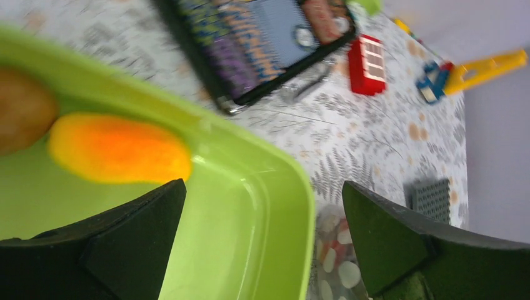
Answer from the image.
Looking at a transparency of this image from its reverse side, is the brown fruit located at x=28, y=103 to the right or left?
right
Suppose the brown fruit located at x=28, y=103 gets bumped leftward in the photo. Does that move it toward the centre?
no
Measuring in pixels up from the bottom edge of the photo, is the brown fruit located at x=28, y=103 at a lesser height than the orange-yellow mango-shaped fruit located at x=113, y=149?
no
